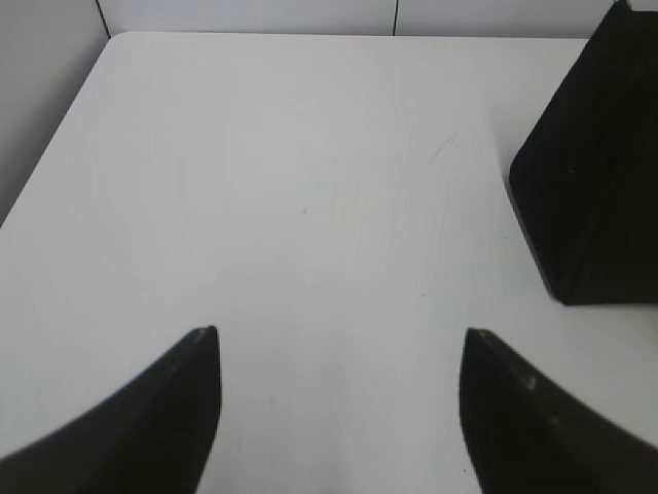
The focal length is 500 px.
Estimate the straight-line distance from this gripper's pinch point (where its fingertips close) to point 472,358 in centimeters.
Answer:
3.1

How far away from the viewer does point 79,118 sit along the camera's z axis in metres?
0.554

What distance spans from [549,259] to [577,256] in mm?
36

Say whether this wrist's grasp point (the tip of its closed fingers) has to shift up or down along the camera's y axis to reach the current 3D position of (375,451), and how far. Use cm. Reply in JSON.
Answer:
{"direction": "down", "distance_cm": 11.3}

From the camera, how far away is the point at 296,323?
39.4cm

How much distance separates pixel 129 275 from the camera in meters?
0.421

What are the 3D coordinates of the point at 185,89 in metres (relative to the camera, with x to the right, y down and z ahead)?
(-0.168, -0.165, 0.595)

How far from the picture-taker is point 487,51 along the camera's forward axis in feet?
2.160

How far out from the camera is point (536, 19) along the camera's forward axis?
68.0cm

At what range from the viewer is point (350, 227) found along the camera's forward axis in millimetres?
460

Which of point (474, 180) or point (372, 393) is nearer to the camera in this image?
point (372, 393)

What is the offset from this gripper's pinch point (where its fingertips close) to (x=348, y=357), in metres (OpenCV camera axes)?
(0.012, 0.063, 0.256)

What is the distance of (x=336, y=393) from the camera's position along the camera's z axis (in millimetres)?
358

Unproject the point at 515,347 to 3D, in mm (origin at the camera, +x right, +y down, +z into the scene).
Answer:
(141, 89, 385)

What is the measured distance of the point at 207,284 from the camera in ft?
1.367

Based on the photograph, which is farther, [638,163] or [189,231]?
[189,231]

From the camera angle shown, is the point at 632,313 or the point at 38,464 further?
the point at 632,313

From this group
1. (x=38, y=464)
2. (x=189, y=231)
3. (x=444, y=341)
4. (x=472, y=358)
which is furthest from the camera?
(x=189, y=231)

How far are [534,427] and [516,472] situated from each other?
0.042 feet

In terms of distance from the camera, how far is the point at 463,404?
11.5 centimetres

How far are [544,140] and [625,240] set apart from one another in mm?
110

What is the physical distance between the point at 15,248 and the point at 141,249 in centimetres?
10.5

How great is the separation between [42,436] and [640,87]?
1.469 feet

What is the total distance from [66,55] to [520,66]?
0.552 m

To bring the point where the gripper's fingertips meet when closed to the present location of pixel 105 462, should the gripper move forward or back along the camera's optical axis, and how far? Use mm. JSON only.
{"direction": "back", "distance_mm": 53}

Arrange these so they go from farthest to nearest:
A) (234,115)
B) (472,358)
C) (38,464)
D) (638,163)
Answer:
1. (234,115)
2. (638,163)
3. (472,358)
4. (38,464)

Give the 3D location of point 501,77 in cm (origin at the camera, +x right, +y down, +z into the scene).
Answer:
(21.0, -18.6, 62.1)
